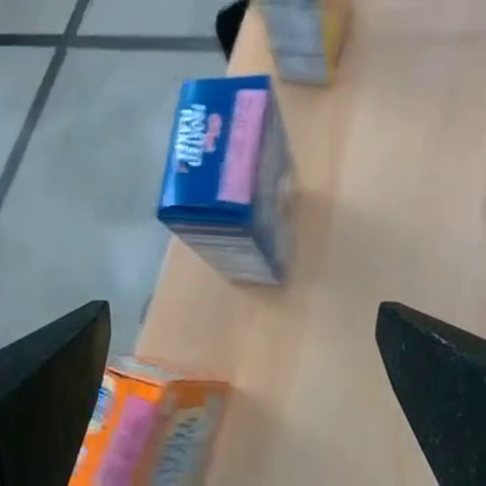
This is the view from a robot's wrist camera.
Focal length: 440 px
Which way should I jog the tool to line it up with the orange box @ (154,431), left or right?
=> left
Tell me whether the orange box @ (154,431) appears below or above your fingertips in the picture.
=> below
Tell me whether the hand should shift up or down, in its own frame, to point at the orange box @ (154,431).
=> down
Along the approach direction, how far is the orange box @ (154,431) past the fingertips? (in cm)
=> 3.5
